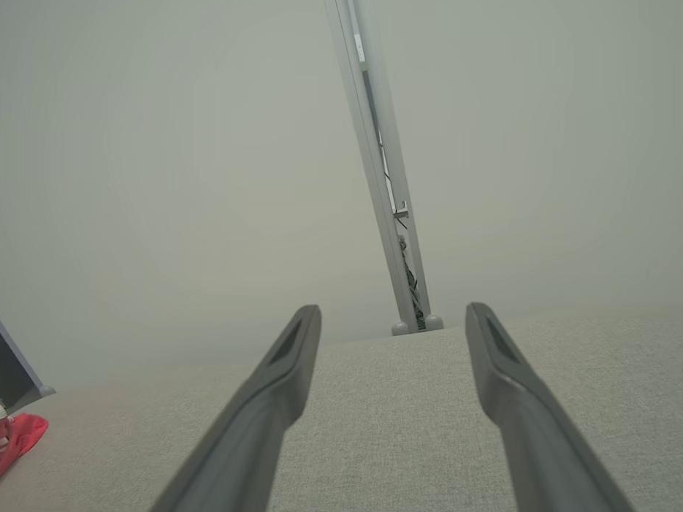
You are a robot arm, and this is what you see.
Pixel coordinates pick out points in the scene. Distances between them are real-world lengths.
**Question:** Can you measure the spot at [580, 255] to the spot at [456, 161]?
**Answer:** It's about 11.6 in.

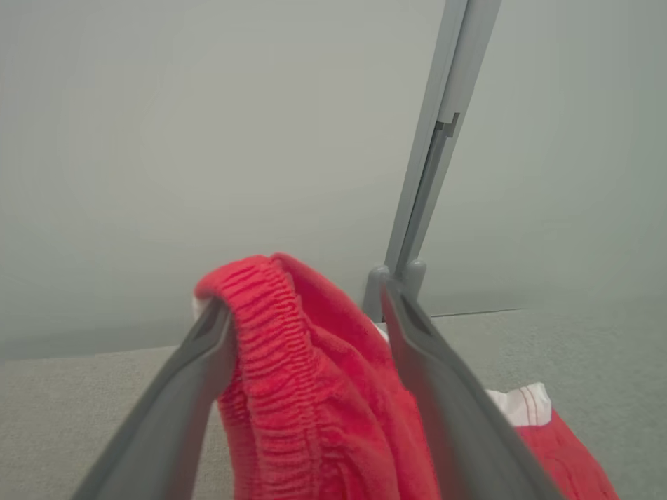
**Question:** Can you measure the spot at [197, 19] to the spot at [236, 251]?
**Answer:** It's about 11.2 in.

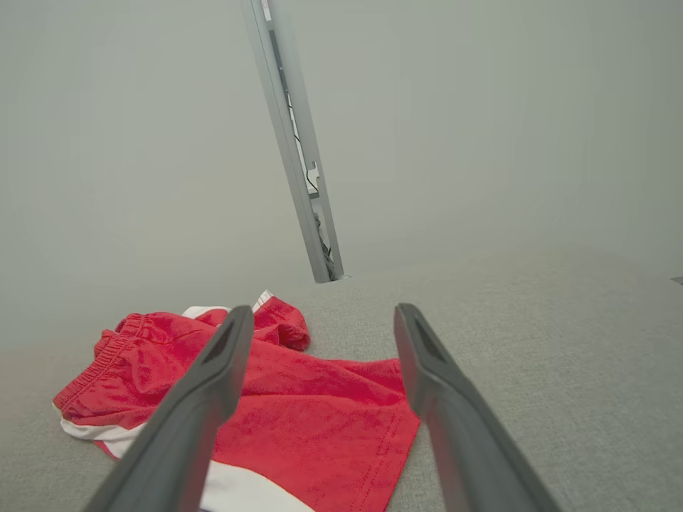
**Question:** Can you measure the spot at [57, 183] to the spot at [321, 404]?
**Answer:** It's about 28.9 in.

